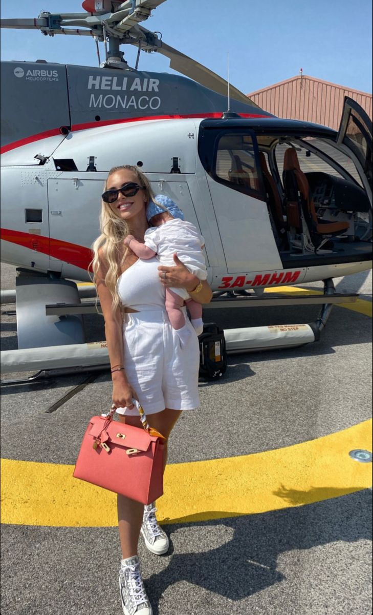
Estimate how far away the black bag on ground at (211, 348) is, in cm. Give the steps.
Endpoints: (211, 323), (212, 380)
Real size ≈ 37.2 cm
Size in the image = √((212 − 211)² + (380 − 323)²) = 57 px
Focal length ≈ 460 px
Distance = focal length × real size ÷ size in the image = 460 × 37.2 ÷ 57 = 300.2 cm
